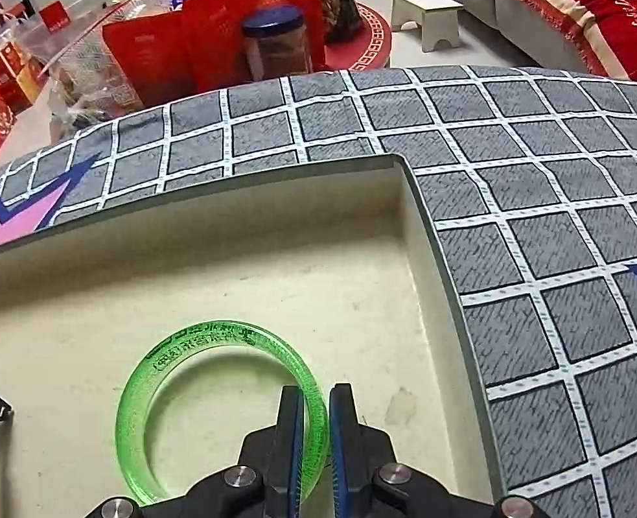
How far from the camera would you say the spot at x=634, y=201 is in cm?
About 17.2cm from the camera.
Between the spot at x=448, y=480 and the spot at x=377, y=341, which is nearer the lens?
The spot at x=448, y=480 sits closer.
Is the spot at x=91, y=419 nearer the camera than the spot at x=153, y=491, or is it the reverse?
The spot at x=153, y=491 is nearer.
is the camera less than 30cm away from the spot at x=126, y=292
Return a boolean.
true
